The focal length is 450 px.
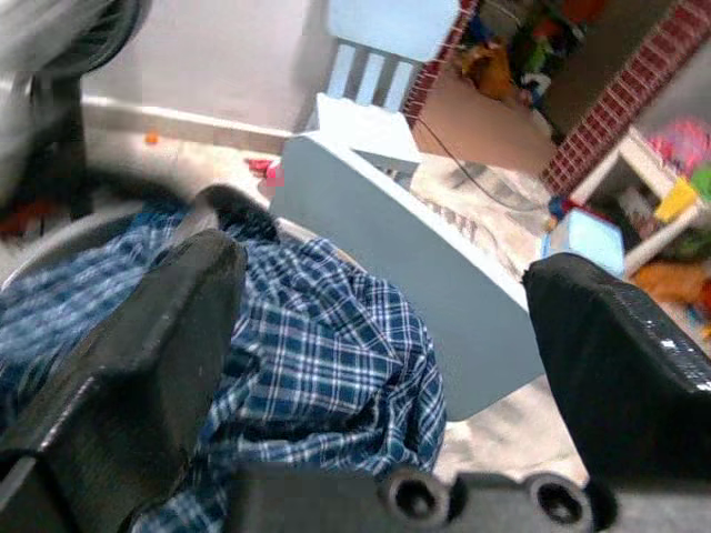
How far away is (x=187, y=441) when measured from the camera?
75mm

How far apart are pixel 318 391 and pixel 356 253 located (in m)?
0.24

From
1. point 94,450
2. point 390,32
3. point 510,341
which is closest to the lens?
point 94,450

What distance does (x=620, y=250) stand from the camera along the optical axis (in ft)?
4.63

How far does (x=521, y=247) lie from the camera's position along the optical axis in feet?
4.94

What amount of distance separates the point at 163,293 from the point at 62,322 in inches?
10.03

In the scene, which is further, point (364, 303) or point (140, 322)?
point (364, 303)

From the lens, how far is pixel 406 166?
1.16 metres

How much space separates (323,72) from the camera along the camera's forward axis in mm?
1238

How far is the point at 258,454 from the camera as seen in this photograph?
252 millimetres

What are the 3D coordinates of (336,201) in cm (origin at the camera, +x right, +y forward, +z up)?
(-2.2, 49.2, 6.6)

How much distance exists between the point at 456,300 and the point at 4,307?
1.179 ft

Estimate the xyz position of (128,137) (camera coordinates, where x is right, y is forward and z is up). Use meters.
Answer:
(-0.625, 1.229, 0.342)

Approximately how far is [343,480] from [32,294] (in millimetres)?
331

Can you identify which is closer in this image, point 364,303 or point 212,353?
point 212,353

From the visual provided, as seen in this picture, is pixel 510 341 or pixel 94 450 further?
pixel 510 341

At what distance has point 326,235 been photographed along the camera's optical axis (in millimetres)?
514

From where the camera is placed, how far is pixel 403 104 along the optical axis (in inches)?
52.35

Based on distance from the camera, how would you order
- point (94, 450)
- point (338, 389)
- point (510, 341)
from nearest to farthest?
point (94, 450), point (338, 389), point (510, 341)

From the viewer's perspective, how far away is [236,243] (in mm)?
96

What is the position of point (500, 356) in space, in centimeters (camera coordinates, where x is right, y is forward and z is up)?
(13.9, 43.6, -9.2)

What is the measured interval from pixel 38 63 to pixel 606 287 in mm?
599

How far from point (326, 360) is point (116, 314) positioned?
0.746 ft
